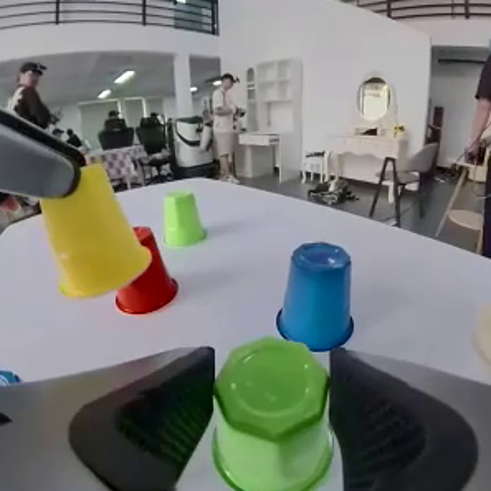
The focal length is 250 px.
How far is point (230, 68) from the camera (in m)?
4.619
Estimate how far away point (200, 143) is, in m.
4.333
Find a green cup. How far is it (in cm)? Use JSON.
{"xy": [184, 230], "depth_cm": 39.0}
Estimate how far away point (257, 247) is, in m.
0.389
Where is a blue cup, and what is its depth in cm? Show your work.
Pixel: (316, 316)
Endpoints: (285, 297), (349, 297)
Size in the image = 349 - 285 = 64 px
True size ≈ 5.4 cm
Depth = focal length × true size / size in the image = 250 × 5.4 / 64 = 21.1 cm
